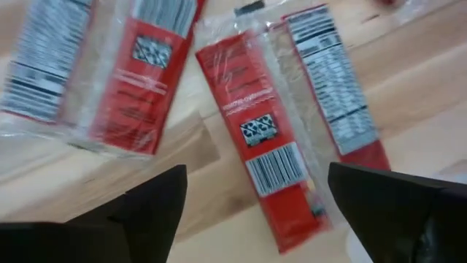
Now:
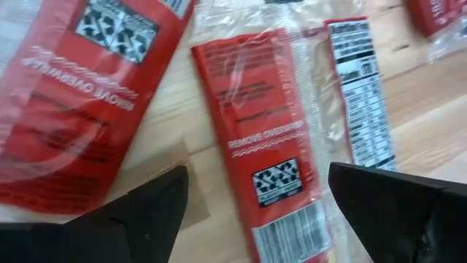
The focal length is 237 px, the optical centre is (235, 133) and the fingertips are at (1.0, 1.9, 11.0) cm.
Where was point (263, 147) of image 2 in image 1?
[245, 107]
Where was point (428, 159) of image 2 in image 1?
[415, 111]
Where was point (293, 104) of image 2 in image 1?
[263, 77]
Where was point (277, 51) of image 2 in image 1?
[247, 44]
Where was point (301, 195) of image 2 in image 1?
[278, 138]
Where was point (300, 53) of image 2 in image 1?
[265, 42]
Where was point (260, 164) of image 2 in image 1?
[244, 118]
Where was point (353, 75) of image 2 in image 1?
[312, 49]
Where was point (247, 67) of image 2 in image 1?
[228, 58]
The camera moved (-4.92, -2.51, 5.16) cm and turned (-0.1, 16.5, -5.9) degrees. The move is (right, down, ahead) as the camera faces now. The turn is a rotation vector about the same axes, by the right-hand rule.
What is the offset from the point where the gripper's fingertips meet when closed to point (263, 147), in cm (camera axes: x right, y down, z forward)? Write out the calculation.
Same point in image 1: (245, 107)
Lens distortion: small
Corrected for the turn = (245, 107) rotated by (0.1, -16.5, 5.9) degrees = (178, 103)
Parallax in x = 178 - 263 = -85 px
Pixels from centre = 178 - 235 = -57 px
Depth = (focal length × move right - pixels from centre × move ahead) / parallax = (237 × (-4.92) - (-57) × 5.16) / (-85) = (-1166.04 - (-294.12)) / (-85) = -871.92 / (-85) = 10.3 cm
Right of the camera = (x - centre x) × depth / focal length = (263 - 235) × 10.3 / 237 = 1.2 cm
Down from the camera = (y - centre y) × depth / focal length = (147 - 133) × 10.3 / 237 = 0.6 cm
Offset = (right, down, depth) - fingertips = (1.2, 0.6, 10.3) - (1.0, 1.9, 11.0) = (0.2, -1.3, -0.7) cm
Would closing now pinch that exact spot? maybe
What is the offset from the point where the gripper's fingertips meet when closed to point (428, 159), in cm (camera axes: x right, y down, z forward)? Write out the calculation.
Same point in image 1: (415, 111)
Lens distortion: small
Corrected for the turn = (415, 111) rotated by (0.1, -16.5, 5.9) degrees = (326, 127)
Parallax in x = 326 - 428 = -102 px
Pixels from centre = 326 - 235 = 91 px
Depth = (focal length × move right - pixels from centre × move ahead) / parallax = (237 × (-4.92) - 91 × 5.16) / (-102) = (-1166.04 - 469.56) / (-102) = -1635.6 / (-102) = 16.0 cm
Right of the camera ≈ 13.2 cm
Down from the camera ≈ 1.8 cm
Offset = (right, down, depth) - fingertips = (13.2, 1.8, 16.0) - (1.0, 1.9, 11.0) = (12.2, -0.1, 5.0) cm
Would closing now pinch that exact spot? no
